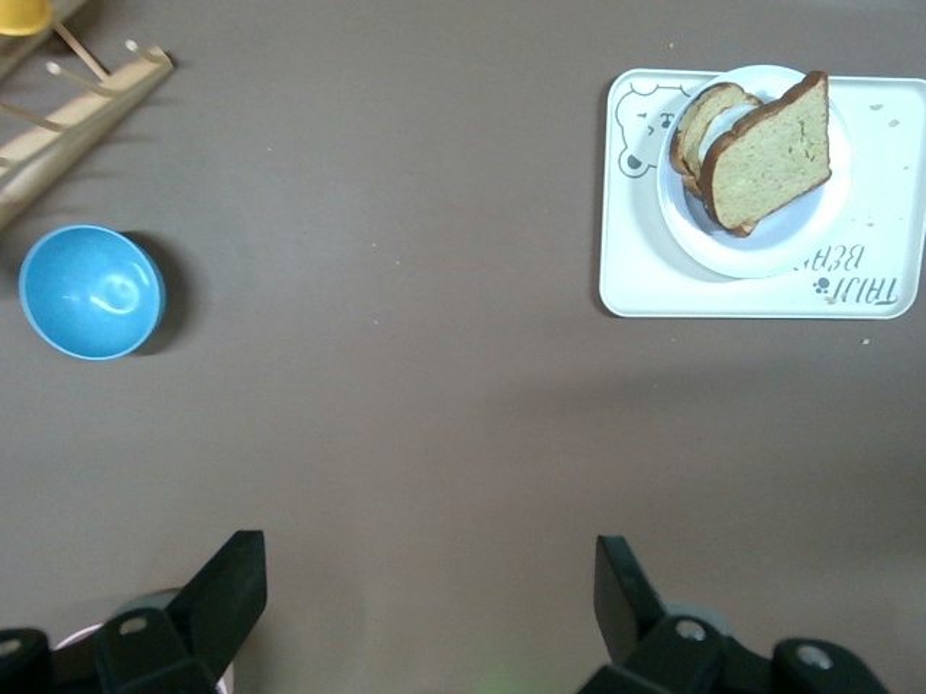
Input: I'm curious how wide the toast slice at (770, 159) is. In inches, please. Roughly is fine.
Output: 6 inches
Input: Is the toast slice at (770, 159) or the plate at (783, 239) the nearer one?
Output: The toast slice
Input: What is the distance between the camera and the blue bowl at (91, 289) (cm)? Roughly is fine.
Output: 59 centimeters
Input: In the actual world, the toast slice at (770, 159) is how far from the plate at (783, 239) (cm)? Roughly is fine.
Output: 13 centimeters
